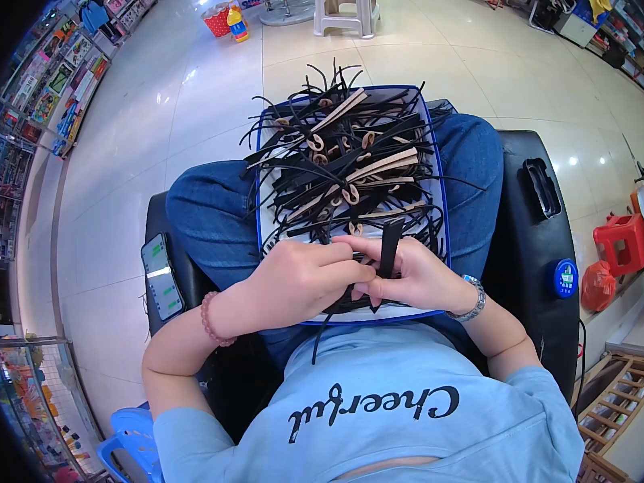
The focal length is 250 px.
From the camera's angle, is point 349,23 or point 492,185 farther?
point 349,23

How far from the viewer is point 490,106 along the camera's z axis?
0.919m

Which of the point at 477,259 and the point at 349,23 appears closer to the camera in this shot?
the point at 477,259

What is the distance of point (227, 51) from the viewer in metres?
1.224

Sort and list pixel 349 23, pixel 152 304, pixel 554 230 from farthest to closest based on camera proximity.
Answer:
pixel 349 23
pixel 152 304
pixel 554 230

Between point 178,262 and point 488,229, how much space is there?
550 mm

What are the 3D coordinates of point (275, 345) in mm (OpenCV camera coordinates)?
(-92, 196, 438)

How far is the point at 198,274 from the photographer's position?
0.419 metres

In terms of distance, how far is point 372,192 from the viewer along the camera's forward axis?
14.56 inches

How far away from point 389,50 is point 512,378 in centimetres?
152.2

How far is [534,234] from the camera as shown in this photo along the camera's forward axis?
0.309 meters

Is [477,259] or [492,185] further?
[477,259]

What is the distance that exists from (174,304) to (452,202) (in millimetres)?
495

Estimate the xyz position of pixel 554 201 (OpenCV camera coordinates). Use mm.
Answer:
(414, -75, 292)

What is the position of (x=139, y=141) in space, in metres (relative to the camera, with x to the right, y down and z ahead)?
(-1.249, -0.669, 1.231)

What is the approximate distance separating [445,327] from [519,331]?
0.127m

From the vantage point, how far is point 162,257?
1.298 feet

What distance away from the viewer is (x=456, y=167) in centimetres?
32.1

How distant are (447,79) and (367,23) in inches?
22.83

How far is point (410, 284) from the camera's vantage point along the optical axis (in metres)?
0.219

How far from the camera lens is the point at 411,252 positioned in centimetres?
21.5

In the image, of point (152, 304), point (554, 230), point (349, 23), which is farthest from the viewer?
point (349, 23)

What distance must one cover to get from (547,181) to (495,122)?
2.842ft
